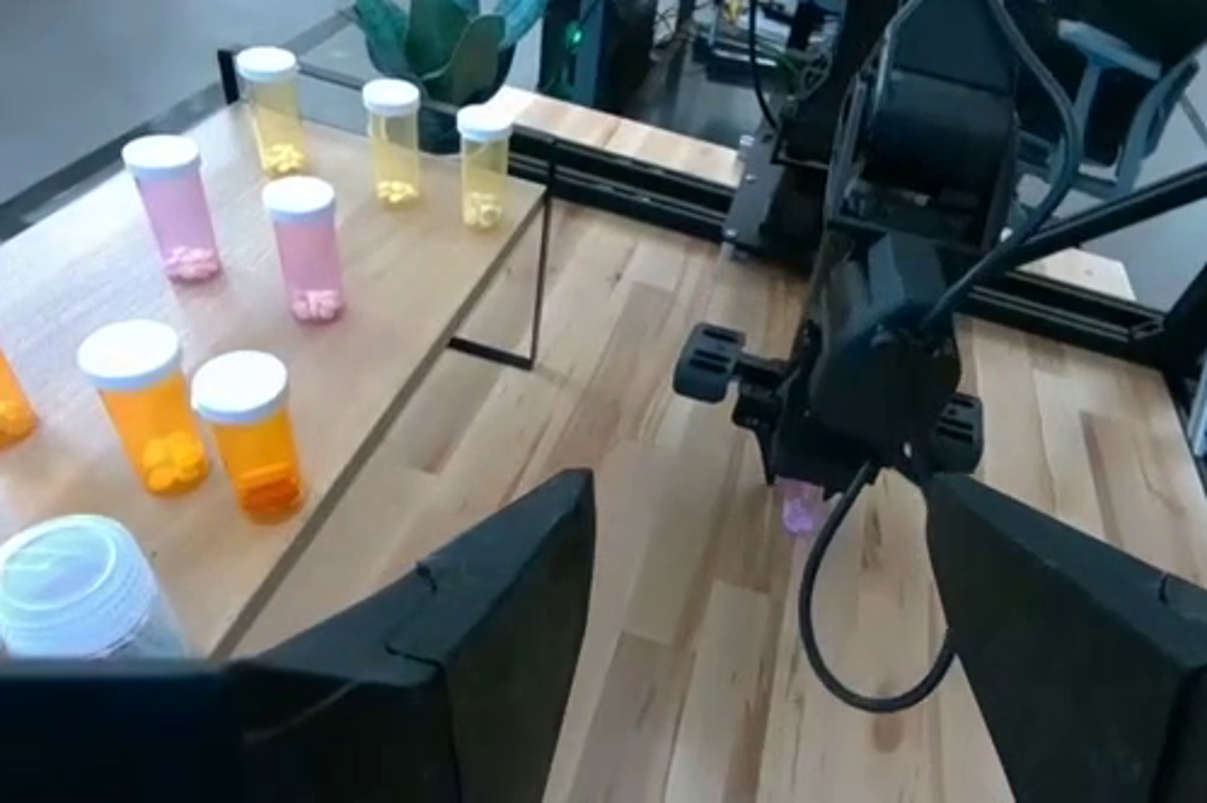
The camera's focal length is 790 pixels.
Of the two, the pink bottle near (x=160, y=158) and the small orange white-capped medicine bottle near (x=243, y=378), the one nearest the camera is the small orange white-capped medicine bottle.
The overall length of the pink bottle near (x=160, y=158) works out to 6.3 centimeters.
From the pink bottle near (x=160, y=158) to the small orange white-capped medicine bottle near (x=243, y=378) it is 14.1 centimeters.
